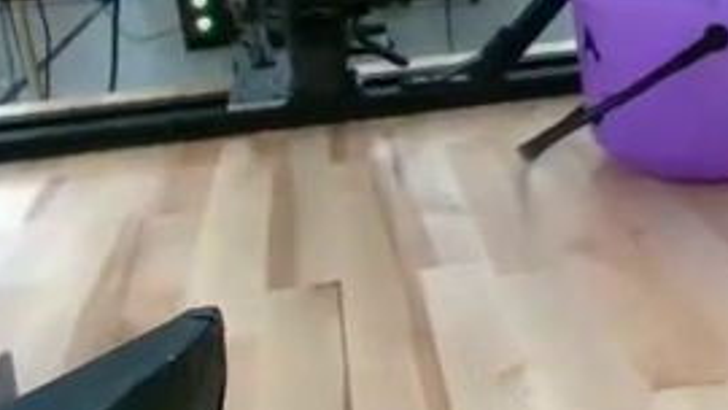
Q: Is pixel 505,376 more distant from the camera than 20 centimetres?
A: Yes
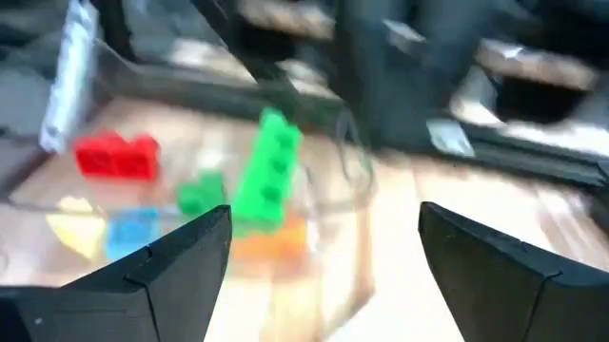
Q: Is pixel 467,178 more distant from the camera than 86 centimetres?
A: No
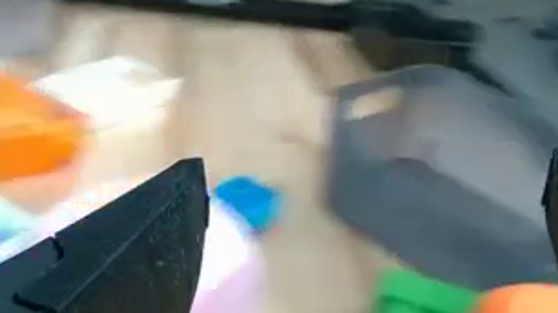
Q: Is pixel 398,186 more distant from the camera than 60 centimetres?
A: No
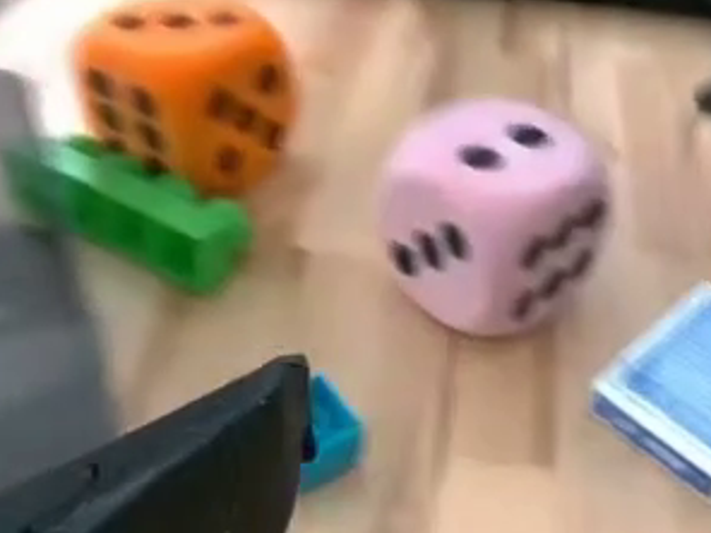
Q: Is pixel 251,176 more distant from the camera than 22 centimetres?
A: Yes
